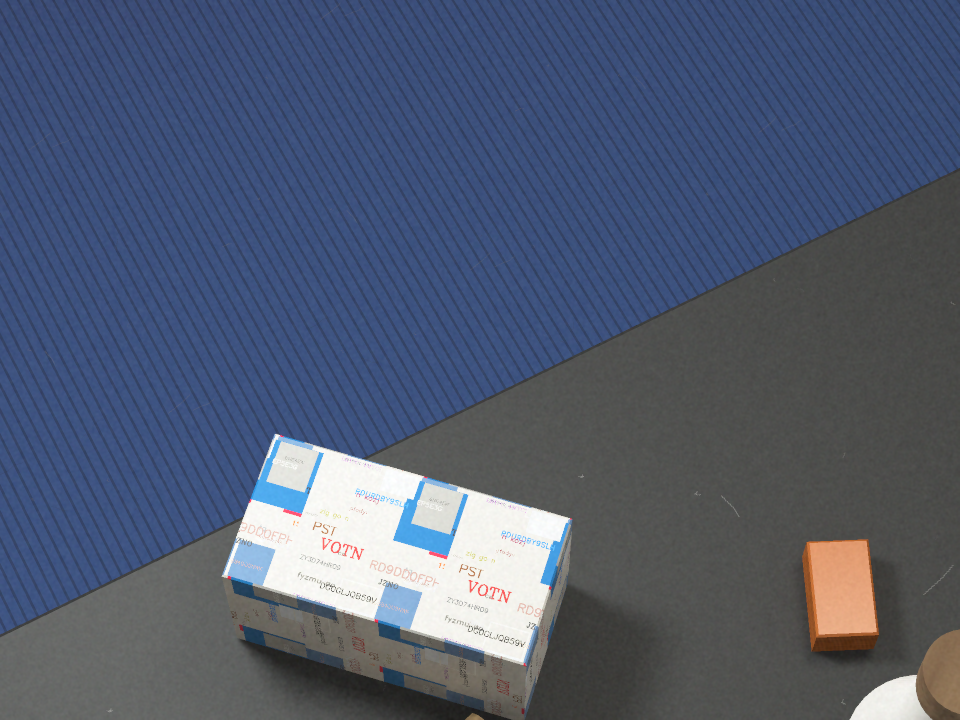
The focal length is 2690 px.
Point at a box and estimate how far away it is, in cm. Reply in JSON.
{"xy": [398, 577], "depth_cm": 107.2}
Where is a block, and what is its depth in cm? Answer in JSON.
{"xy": [840, 595], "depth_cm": 112.7}
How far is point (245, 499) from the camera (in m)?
2.009
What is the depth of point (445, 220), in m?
2.109
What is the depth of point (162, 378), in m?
2.052
